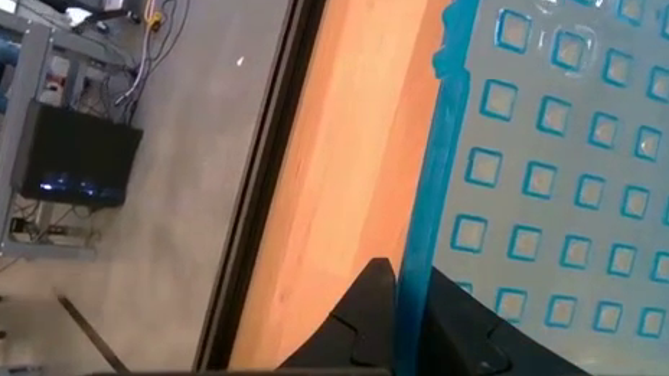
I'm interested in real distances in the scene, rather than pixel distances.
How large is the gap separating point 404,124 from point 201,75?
2.259 meters

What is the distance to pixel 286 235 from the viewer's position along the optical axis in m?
0.353

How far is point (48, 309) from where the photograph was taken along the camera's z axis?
10.476ft

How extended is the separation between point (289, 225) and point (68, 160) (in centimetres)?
268.1

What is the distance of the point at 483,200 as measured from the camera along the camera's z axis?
131 mm

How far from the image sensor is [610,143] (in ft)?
0.468

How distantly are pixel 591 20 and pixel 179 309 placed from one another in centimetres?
222.1

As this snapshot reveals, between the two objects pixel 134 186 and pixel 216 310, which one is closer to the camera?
pixel 216 310

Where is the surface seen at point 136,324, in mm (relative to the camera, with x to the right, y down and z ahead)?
(-1000, 696, 2390)

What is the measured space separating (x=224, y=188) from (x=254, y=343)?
5.759 ft

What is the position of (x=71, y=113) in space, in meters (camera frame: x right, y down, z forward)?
(-1.406, -0.399, 2.590)

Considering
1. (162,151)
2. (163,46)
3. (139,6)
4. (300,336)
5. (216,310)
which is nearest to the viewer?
(300,336)

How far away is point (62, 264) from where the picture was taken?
318.7 centimetres

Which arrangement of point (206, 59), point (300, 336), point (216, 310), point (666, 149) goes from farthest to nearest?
point (206, 59) > point (216, 310) > point (300, 336) > point (666, 149)

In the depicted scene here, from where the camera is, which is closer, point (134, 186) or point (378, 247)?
point (378, 247)

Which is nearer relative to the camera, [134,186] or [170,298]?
[170,298]

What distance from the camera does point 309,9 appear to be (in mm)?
366

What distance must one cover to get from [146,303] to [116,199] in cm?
76.0

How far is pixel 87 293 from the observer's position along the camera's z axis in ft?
9.380

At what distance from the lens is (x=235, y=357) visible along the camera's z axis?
0.371 metres

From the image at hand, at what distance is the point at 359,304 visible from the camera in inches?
3.15

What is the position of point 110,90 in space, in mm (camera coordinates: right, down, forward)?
(-1365, -597, 2950)

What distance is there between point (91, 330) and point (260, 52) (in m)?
1.897
